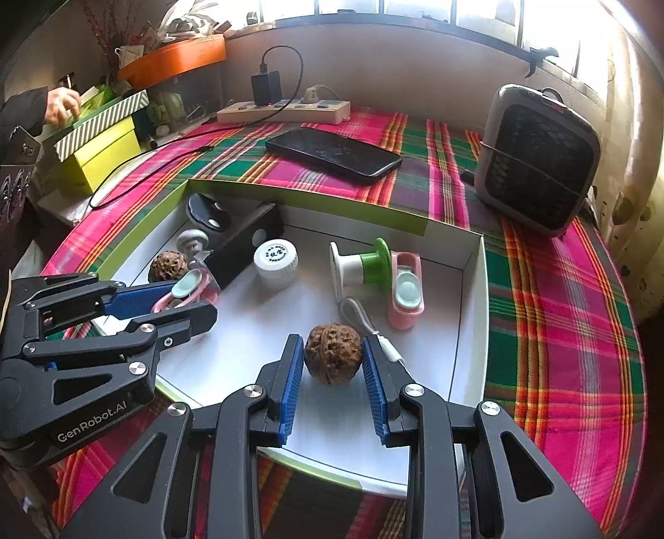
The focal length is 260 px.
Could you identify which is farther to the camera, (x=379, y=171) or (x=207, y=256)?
(x=379, y=171)

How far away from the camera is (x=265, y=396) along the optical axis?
0.247ft

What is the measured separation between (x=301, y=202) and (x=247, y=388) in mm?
130

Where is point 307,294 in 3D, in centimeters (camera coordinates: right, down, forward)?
(-1.3, 1.0, 15.6)

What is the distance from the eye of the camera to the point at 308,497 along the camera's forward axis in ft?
0.286

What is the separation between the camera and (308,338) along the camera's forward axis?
0.116 metres

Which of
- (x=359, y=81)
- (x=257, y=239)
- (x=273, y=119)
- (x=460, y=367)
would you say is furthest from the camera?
(x=359, y=81)

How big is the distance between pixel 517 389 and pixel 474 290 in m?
0.070

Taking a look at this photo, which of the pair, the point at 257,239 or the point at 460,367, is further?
the point at 257,239

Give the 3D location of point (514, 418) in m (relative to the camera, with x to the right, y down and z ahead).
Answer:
(0.106, 0.081, 0.101)

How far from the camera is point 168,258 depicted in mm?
144

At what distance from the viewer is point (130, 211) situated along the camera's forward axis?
23.5 centimetres

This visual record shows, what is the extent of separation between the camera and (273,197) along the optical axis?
0.177m

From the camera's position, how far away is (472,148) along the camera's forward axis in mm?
320

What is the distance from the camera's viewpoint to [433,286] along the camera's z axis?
6.19 inches

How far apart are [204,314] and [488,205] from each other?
0.263 meters

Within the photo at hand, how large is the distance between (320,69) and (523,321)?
561mm
